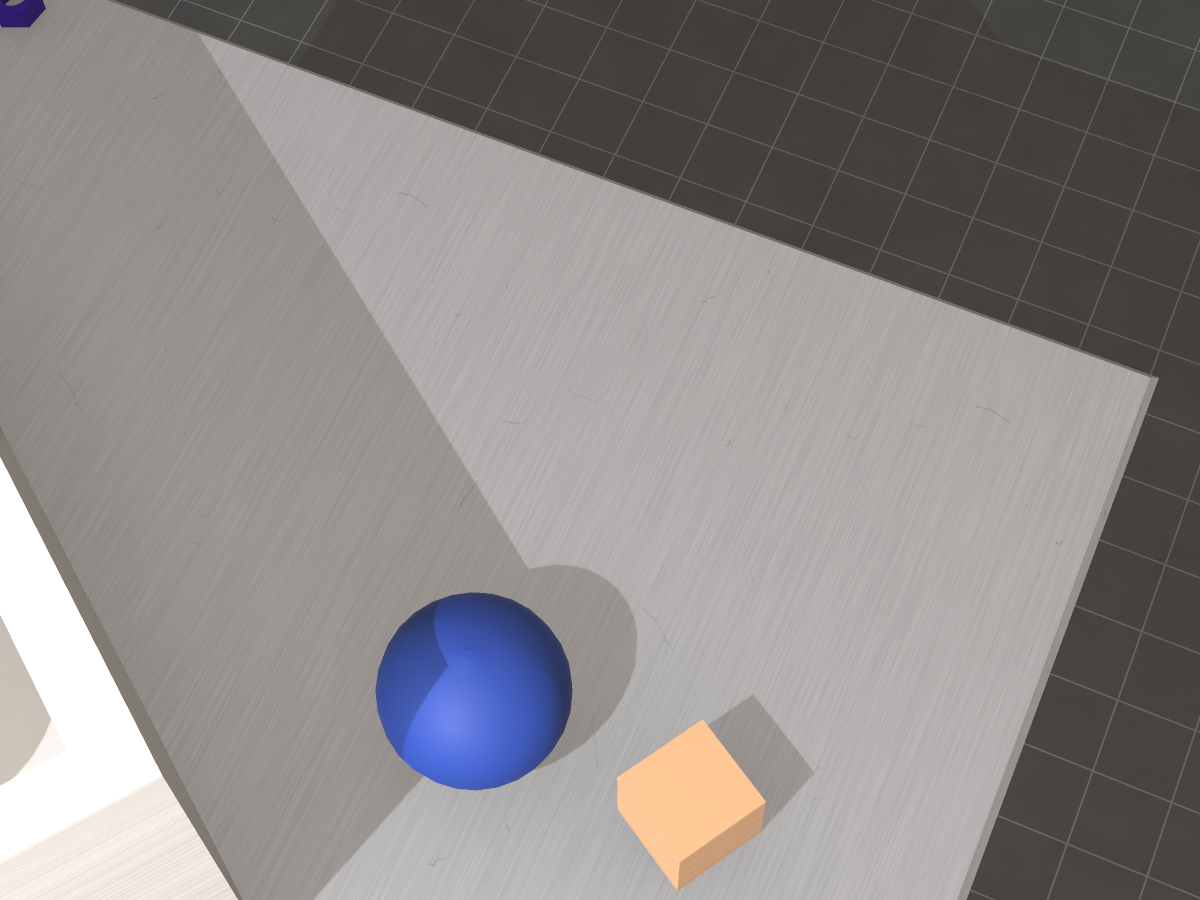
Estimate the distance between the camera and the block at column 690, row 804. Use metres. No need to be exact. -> 0.46
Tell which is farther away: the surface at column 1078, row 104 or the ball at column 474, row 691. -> surface at column 1078, row 104
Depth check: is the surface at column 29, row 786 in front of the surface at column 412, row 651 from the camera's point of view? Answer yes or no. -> Yes
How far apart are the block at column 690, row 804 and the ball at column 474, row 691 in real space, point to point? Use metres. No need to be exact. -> 0.05
